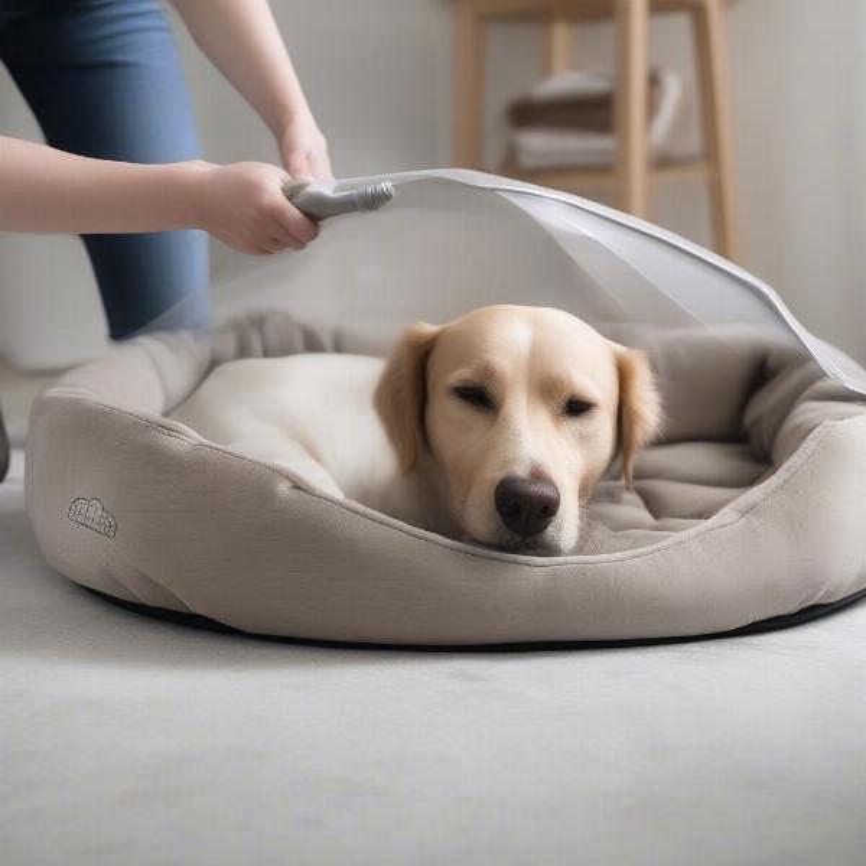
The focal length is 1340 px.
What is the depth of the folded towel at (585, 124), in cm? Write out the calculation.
Endpoints: (505, 121), (679, 112)
True span ≈ 40.4 cm
Span in the image = √((679 - 505)² + (121 - 112)²) = 174 px
Distance from the camera = focal length · true span / span in the image = 1340 · 40.4 / 174 = 311.1 cm
